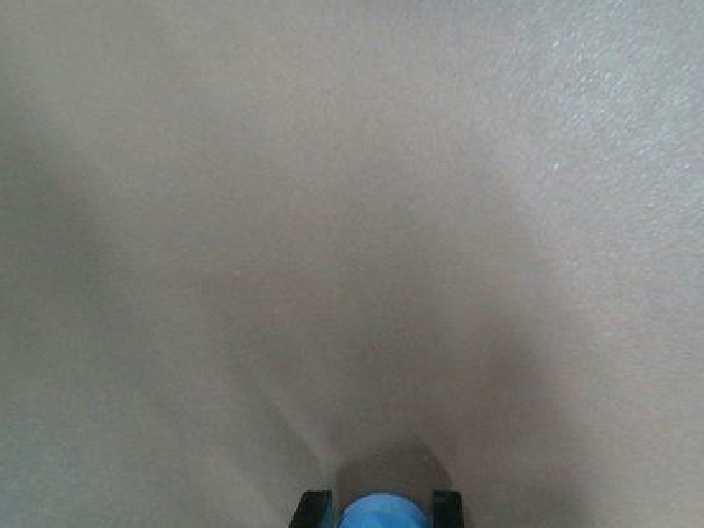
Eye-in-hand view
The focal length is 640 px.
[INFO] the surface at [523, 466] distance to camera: 14.9 cm
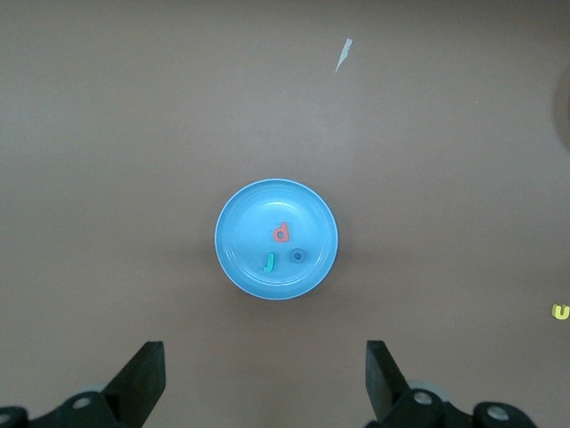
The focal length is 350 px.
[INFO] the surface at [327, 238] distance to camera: 56.2 cm
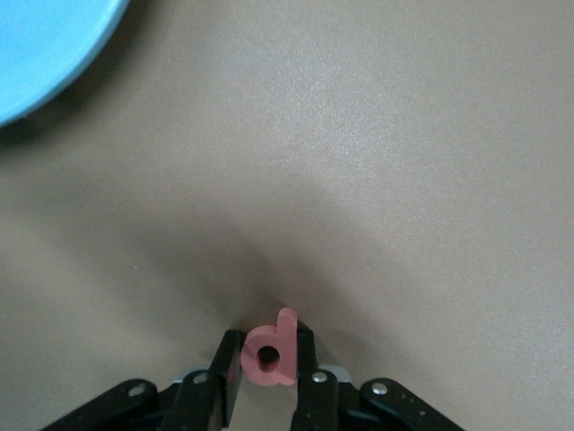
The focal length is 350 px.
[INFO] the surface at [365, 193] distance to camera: 15.0 cm
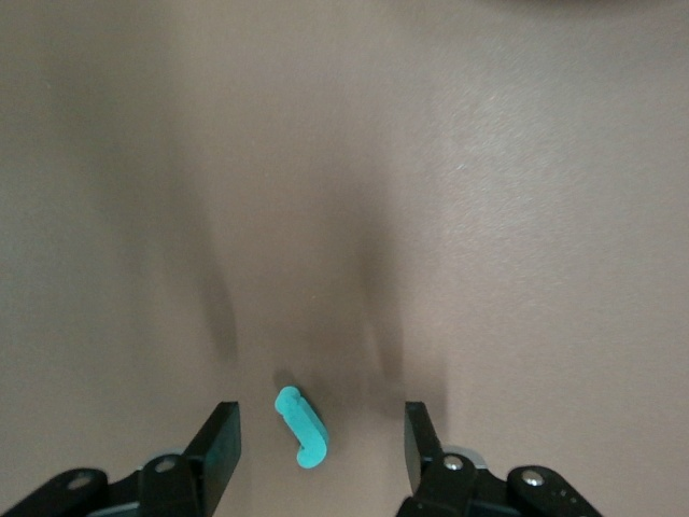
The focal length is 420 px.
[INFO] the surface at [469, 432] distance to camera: 17.2 cm
